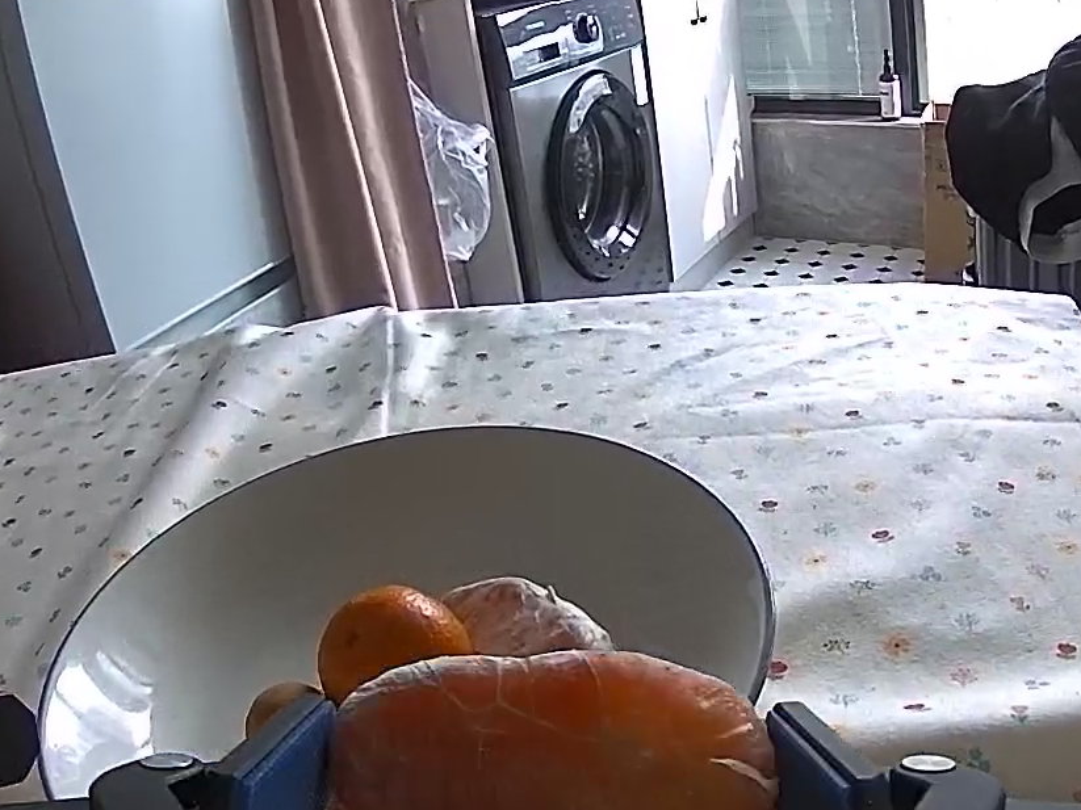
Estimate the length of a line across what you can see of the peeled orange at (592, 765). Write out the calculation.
True size ≈ 6.0 cm
Edge pixels: (330, 757), (774, 772)
Size in pixels = sqrt((774 - 330)^2 + (772 - 757)^2) = 444 px
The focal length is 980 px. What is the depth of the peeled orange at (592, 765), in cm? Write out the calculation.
Depth = focal length * true size / size in pixels = 980 * 6.0 / 444 = 13.2 cm
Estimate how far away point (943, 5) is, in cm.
238.2
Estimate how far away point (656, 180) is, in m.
2.18
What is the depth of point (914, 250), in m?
2.56
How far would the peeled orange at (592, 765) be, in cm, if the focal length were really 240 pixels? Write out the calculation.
Depth = focal length * true size / size in pixels = 240 * 6.0 / 444 = 3.2 cm
